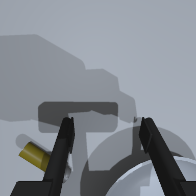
Guess how far the battery located at (39, 159) is from the lens. Report lengths in centimetres. Tell me briefly.
Answer: Roughly 12.6 cm.
Which is the more distant of the spot at (3, 42) and the spot at (181, 97)? Tell me briefly.
Answer: The more distant is the spot at (181, 97).
What's the distance to the spot at (119, 68) from the camera position, in centimetres? Tell me briefly.
Answer: About 13.8 cm.
